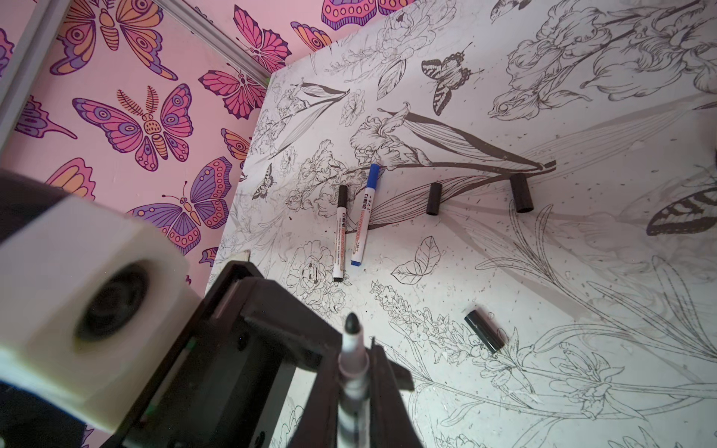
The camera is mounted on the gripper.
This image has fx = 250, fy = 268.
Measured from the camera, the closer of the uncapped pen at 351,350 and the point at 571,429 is the uncapped pen at 351,350.
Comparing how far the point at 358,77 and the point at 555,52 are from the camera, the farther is the point at 358,77.
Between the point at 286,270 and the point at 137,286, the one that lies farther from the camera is the point at 286,270.
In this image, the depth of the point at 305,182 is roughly 19 in.
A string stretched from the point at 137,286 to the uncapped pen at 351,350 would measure 3 in.
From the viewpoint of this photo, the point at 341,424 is 3 in away.
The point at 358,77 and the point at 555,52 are 11 in apart.
